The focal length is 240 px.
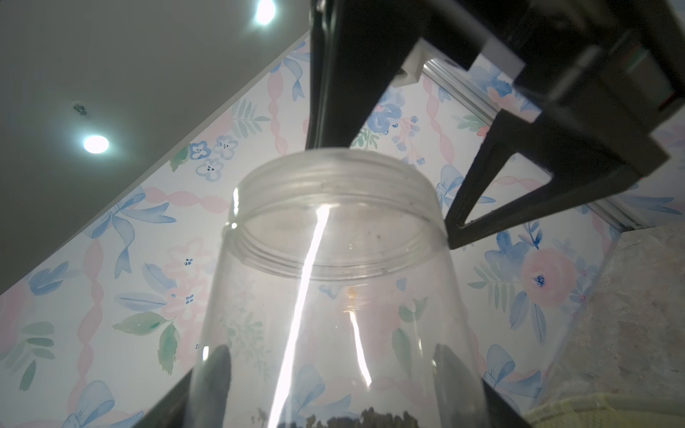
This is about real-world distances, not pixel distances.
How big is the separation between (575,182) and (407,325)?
3.58 inches

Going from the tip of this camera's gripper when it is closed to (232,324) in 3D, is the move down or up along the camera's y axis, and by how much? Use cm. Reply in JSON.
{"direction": "up", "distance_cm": 2.1}

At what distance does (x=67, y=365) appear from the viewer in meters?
0.451

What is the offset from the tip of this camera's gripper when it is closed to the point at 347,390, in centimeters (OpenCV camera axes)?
(0.3, -0.5, -2.8)

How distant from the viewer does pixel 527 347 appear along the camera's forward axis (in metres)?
0.531

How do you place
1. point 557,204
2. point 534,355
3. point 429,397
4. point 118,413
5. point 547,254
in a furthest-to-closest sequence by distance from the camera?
point 547,254 → point 534,355 → point 118,413 → point 557,204 → point 429,397

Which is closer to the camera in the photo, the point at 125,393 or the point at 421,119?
the point at 125,393

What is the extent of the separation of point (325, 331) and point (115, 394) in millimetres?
617

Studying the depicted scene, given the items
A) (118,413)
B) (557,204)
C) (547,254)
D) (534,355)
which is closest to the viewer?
(557,204)

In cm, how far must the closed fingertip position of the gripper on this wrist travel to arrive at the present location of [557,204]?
11.2

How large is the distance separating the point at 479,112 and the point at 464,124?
46 mm

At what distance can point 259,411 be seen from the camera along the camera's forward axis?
6.5 centimetres

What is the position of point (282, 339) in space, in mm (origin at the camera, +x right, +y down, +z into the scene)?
(-17, 35, 74)

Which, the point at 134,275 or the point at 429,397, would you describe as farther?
the point at 134,275

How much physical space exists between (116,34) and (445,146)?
1614 millimetres

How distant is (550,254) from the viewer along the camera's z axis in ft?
1.919

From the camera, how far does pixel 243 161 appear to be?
58.8 cm

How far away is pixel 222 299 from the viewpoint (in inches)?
2.96

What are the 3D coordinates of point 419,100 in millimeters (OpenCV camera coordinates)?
(222, -299, 647)

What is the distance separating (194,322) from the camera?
1.618 feet

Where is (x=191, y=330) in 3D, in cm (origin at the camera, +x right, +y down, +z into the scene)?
(-29.9, 21.5, 48.9)

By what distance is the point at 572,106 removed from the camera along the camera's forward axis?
70mm

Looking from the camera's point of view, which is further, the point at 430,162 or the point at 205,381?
the point at 430,162

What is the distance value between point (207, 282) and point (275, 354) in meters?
0.527

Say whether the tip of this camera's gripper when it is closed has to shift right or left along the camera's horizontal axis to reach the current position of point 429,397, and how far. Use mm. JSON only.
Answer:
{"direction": "right", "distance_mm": 24}

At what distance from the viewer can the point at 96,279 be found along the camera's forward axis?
1.620 feet

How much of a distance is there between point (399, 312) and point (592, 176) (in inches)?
3.67
